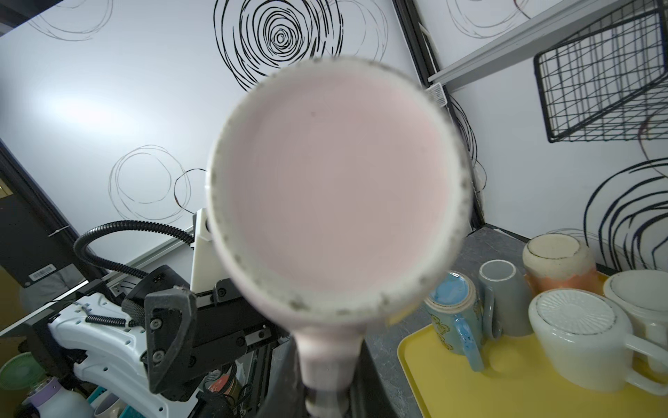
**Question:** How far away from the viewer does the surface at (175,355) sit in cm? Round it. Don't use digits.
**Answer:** Fifteen centimetres

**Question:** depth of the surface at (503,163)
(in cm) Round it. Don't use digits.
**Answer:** Fifty-nine centimetres

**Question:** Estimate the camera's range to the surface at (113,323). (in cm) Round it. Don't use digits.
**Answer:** Thirty-two centimetres

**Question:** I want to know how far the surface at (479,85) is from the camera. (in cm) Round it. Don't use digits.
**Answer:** Fifty-five centimetres

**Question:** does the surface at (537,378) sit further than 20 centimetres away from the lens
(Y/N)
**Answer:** Y

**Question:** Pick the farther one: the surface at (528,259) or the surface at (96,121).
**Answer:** The surface at (96,121)

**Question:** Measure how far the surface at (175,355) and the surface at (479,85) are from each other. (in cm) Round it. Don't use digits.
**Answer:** Seventy centimetres

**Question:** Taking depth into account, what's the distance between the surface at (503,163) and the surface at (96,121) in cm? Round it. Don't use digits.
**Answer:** One hundred one centimetres

